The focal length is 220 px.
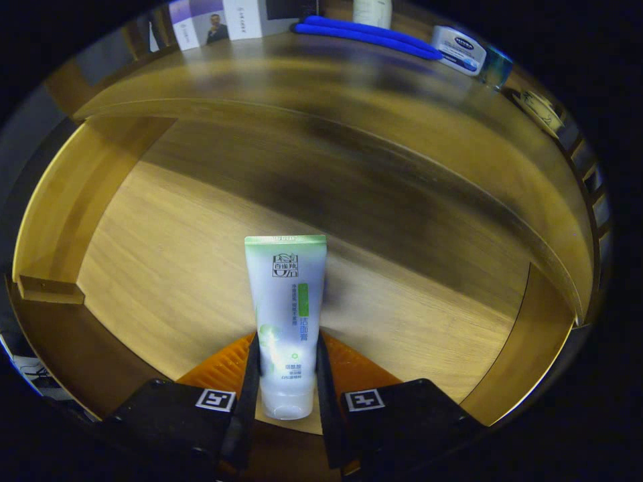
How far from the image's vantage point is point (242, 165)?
16.9 cm

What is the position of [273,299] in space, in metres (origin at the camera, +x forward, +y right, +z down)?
(0.104, -0.023, 0.034)

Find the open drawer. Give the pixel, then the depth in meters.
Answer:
(181, 268), 0.142 meters

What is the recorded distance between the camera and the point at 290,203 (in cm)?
16.2

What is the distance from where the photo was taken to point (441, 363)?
138 mm

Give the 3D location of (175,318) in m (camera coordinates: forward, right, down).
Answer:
(0.131, -0.110, 0.068)

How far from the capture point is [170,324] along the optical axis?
0.423ft

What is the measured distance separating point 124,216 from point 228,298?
5.64 inches

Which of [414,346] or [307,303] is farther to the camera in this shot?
[414,346]

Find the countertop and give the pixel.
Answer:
(341, 87)

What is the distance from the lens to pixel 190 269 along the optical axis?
14.2cm

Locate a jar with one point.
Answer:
(460, 49)

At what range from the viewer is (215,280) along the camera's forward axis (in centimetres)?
14.2

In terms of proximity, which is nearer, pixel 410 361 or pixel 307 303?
pixel 307 303

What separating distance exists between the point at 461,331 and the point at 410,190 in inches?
5.78

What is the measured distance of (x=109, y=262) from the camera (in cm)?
13.3

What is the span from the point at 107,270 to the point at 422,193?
304mm

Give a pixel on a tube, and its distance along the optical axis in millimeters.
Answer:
[284, 314], 106 millimeters

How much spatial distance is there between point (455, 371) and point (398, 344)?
81 millimetres

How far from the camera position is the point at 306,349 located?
10.9 cm
